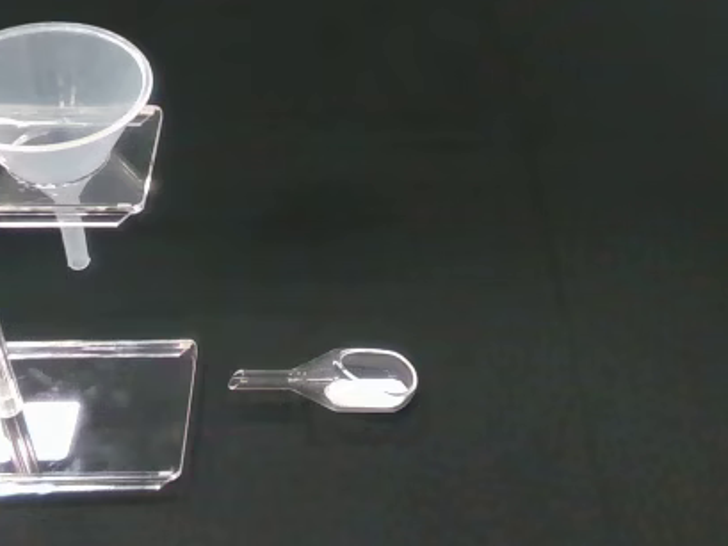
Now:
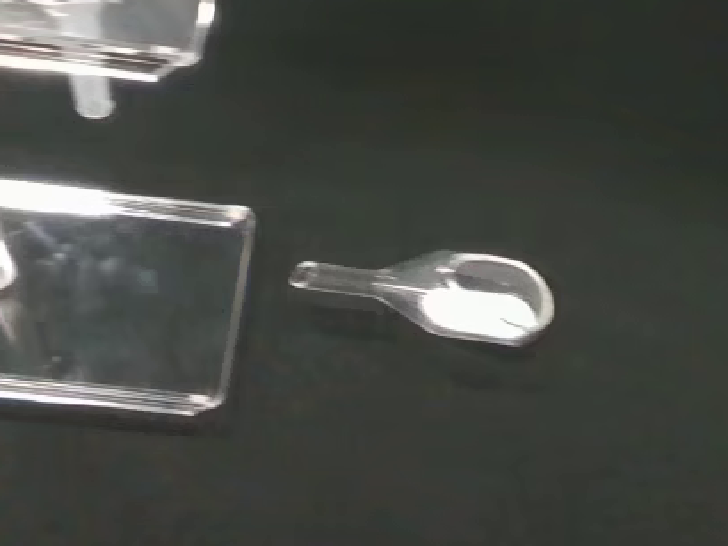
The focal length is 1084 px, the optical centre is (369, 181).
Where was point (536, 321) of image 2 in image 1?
[408, 391]
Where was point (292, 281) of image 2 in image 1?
[230, 386]
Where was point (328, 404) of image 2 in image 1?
[260, 469]
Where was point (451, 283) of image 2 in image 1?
[346, 373]
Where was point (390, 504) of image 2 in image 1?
[310, 531]
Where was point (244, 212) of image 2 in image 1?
[190, 343]
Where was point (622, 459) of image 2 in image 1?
[476, 483]
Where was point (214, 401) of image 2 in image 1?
[176, 473]
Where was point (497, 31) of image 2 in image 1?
[371, 199]
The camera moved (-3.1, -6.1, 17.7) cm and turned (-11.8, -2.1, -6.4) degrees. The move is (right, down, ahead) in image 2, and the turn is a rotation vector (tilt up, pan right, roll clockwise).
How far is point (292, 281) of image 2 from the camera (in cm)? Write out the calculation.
In image 1: (230, 386)
Lens distortion: small
With the camera's turn undone = (230, 386) rotated by (11.8, 2.1, 6.4) degrees = (263, 146)
Parallax in y = 146 - 281 = -135 px
Pixels from centre = 146 - 181 = -35 px
Depth = (focal length * move down - pixels from centre * move ahead) / parallax = (1084 * (-6.1) - (-35) * 17.7) / (-135) = (-6612.4 - (-619.5)) / (-135) = -5992.9 / (-135) = 44.4 cm
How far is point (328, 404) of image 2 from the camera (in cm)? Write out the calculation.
In image 1: (260, 469)
Lens distortion: small
With the camera's turn undone = (260, 469) rotated by (11.8, 2.1, 6.4) degrees = (285, 228)
Parallax in y = 228 - 404 = -176 px
Pixels from centre = 228 - 181 = 47 px
Depth = (focal length * move down - pixels from centre * move ahead) / parallax = (1084 * (-6.1) - 47 * 17.7) / (-176) = (-6612.4 - 831.9) / (-176) = -7444.3 / (-176) = 42.3 cm
